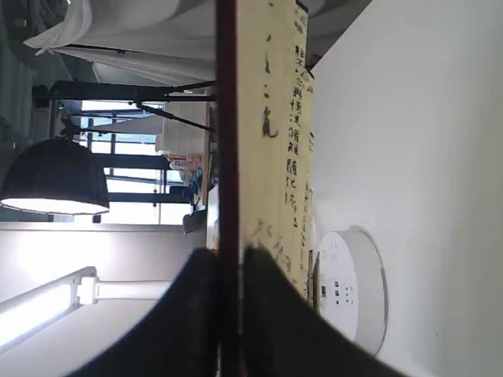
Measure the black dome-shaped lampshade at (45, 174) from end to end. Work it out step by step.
Actual span ≈ 66.9 cm
Edge pixels: (7, 173), (104, 177)
Span in the image = sqrt((104 - 7)^2 + (177 - 173)^2) = 97 px
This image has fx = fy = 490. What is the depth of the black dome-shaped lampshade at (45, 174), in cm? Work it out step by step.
Distance from the camera = focal length * actual span / span in the image = 490 * 66.9 / 97 = 337.9 cm
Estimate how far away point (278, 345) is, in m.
0.073
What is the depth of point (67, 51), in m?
2.492
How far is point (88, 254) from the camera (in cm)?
360.7
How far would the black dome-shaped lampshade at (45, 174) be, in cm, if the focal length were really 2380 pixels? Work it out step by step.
Distance from the camera = focal length * actual span / span in the image = 2380 * 66.9 / 97 = 1641.5 cm
